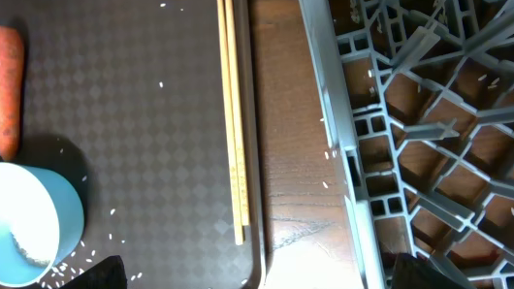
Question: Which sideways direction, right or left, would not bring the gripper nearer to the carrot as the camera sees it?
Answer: Right.

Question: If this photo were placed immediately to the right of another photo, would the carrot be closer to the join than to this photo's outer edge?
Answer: Yes.

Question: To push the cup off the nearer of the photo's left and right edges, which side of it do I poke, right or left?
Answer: Right.

